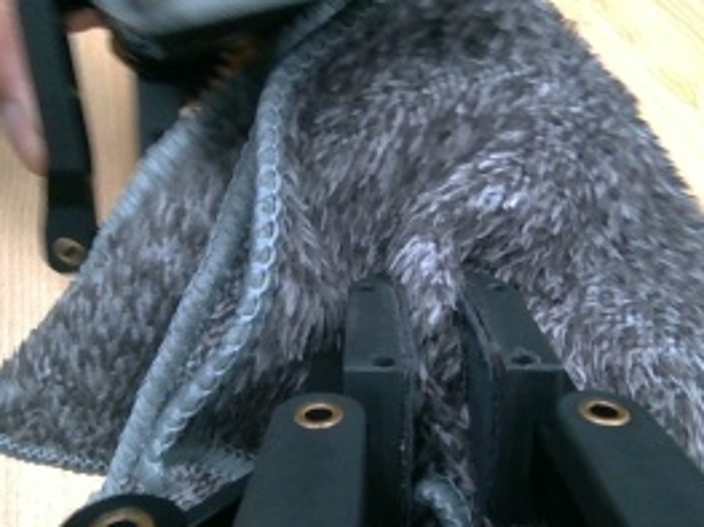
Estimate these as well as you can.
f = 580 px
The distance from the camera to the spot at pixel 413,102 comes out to 4.8 in.
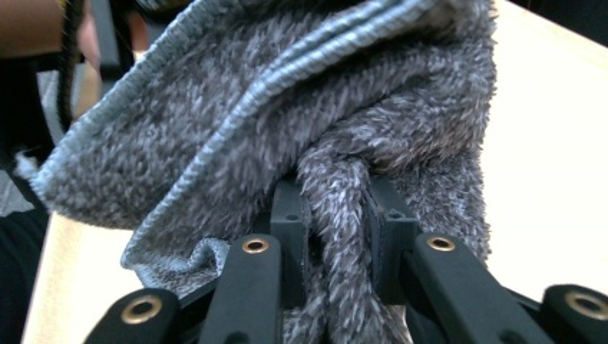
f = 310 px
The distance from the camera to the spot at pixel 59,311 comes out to 6.8 in.
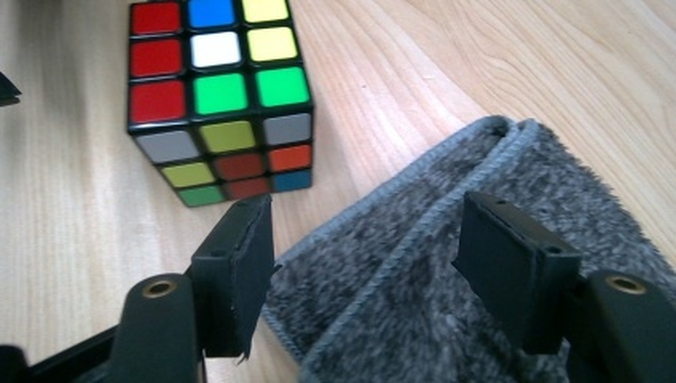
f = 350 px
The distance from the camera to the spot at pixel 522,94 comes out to 7.6 in.
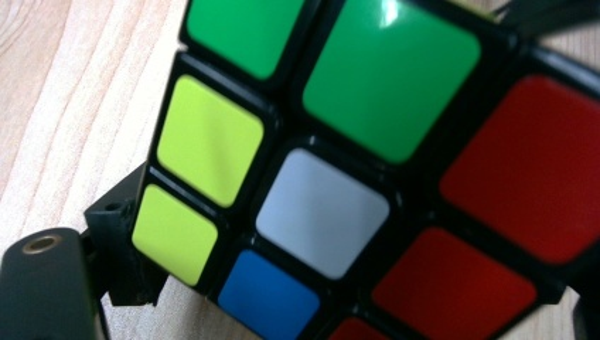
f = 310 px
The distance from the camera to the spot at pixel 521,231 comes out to 1.4 in.
